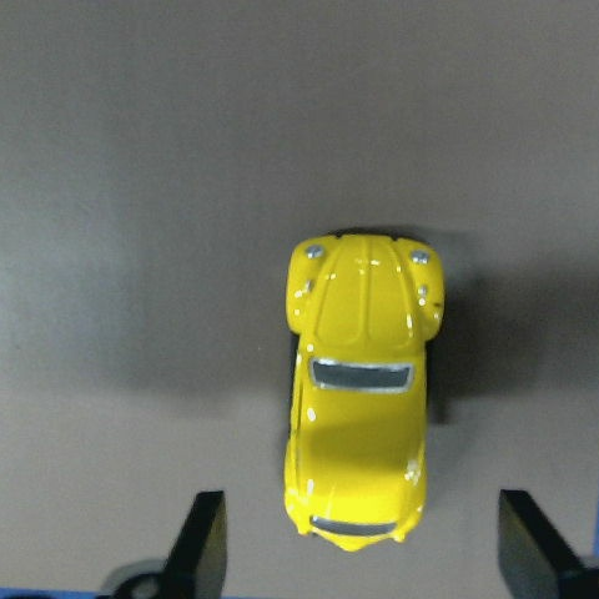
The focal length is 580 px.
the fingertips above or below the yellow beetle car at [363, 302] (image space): Below.
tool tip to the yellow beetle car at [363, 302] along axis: 14 mm.
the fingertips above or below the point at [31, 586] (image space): Above.
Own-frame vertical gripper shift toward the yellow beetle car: Up.
